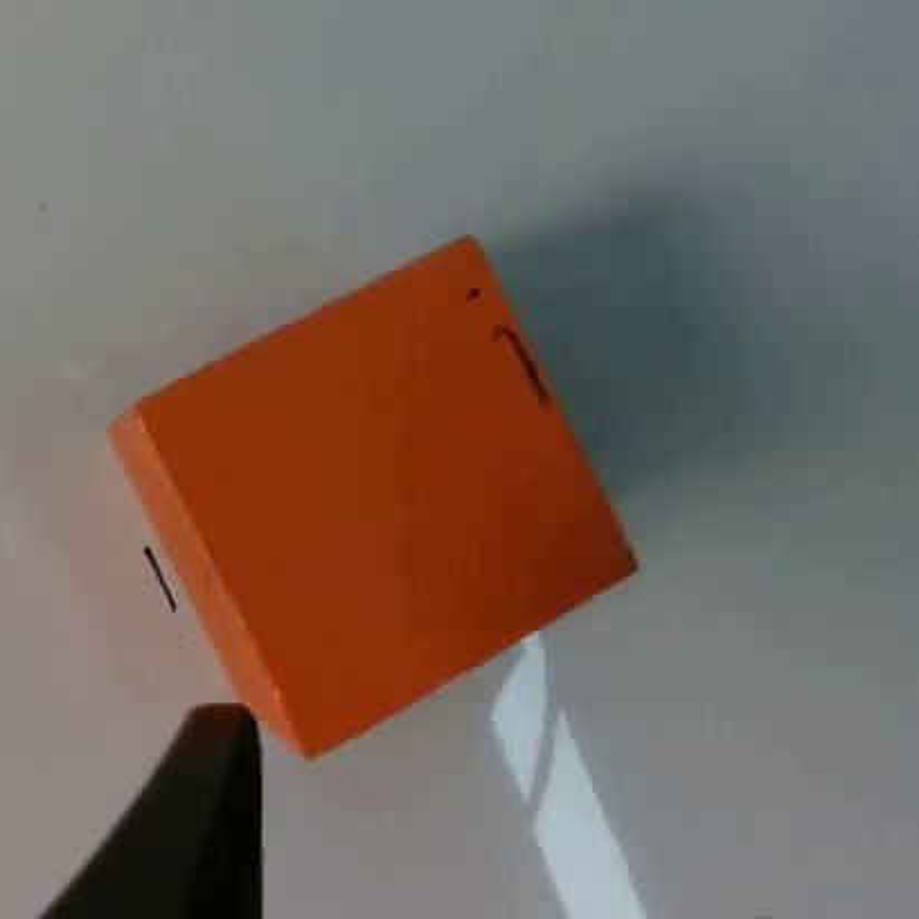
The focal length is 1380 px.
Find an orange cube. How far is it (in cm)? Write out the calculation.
Location: (375, 501)
Edge pixels: (286, 325), (459, 672)
Size in the image = sqrt((459 - 286)^2 + (672 - 325)^2) = 388 px
Actual size: about 5.0 cm
Distance from the camera = focal length * actual size / size in the image = 1380 * 5.0 / 388 = 17.8 cm
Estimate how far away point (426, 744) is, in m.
0.23
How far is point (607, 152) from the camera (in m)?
0.25
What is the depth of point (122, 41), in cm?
23.5
